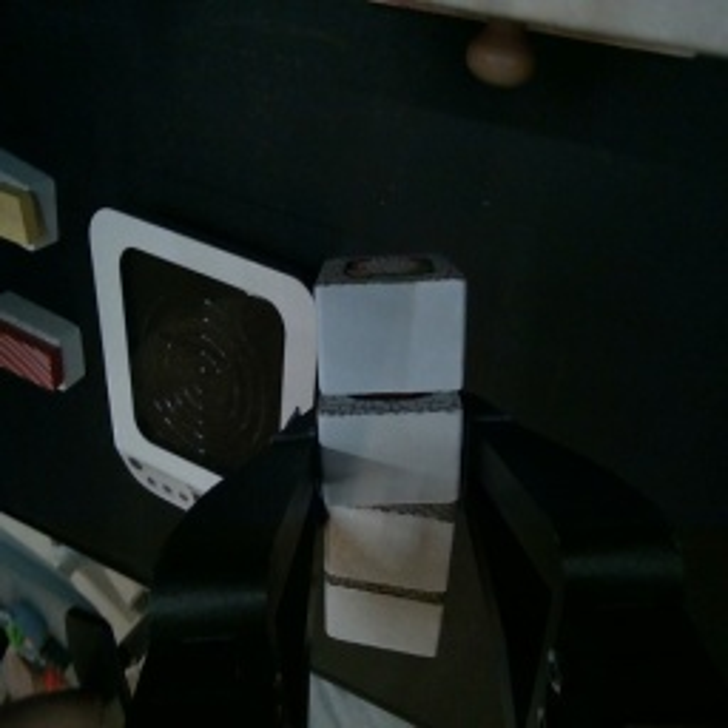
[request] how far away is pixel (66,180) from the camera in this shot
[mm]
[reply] 323 mm from the camera.
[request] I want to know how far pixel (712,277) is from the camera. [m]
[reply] Its depth is about 0.209 m.
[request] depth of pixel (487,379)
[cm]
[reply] Depth: 26.7 cm.
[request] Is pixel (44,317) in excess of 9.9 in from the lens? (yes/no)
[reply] Yes
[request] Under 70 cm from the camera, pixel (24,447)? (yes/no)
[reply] Yes
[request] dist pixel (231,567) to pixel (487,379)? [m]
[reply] Best guess: 0.218 m.
